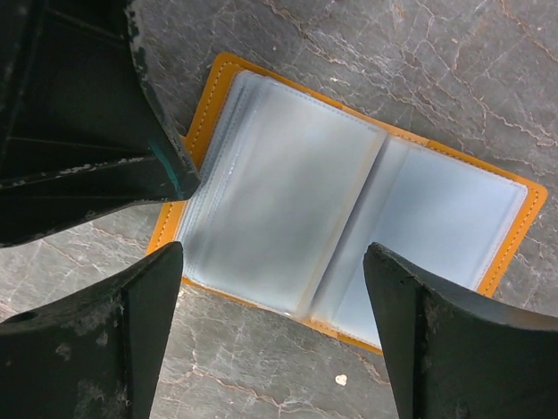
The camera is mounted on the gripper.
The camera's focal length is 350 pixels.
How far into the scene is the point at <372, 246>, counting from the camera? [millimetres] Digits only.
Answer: 140
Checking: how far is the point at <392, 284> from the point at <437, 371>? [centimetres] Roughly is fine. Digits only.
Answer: 3
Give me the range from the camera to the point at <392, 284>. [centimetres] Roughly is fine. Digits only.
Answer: 12
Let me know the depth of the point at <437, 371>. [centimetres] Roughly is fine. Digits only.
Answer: 8
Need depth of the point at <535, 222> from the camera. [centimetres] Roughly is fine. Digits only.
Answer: 18
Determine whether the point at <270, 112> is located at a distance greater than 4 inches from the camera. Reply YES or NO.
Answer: YES.
